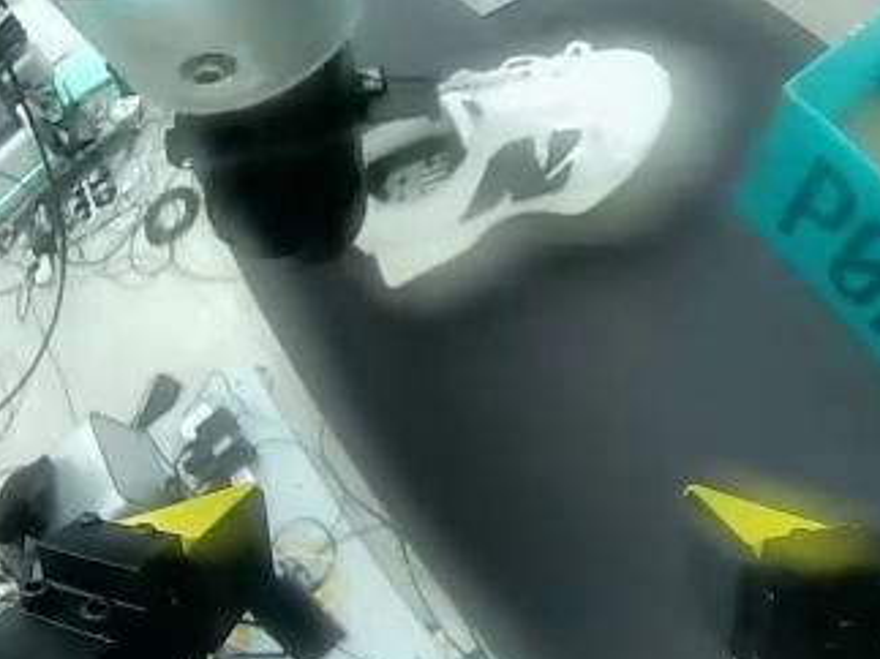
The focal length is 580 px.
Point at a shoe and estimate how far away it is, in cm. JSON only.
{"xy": [538, 132], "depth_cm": 37.9}
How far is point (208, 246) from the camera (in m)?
1.482
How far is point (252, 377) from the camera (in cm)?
119.4
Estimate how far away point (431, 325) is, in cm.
48.3
